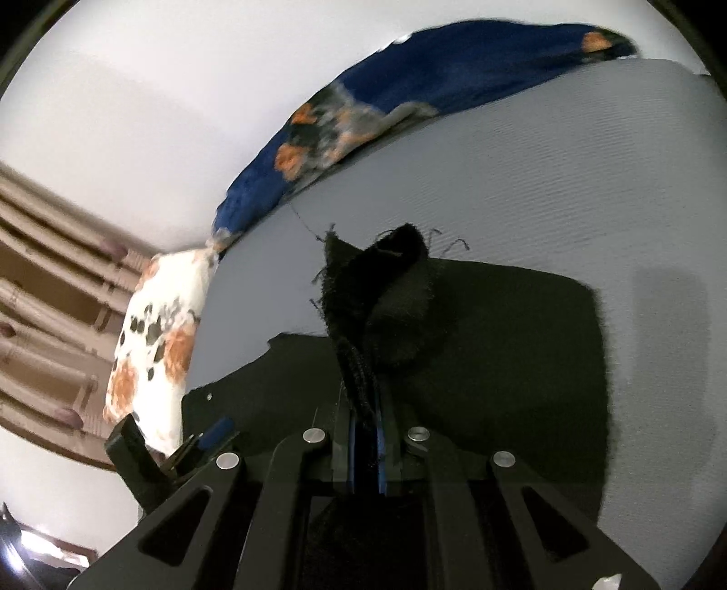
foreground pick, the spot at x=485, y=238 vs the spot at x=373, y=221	The spot at x=485, y=238
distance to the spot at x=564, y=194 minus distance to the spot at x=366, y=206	-16.7 centimeters
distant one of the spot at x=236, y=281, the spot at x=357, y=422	The spot at x=236, y=281
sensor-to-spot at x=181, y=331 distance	63.6 centimeters
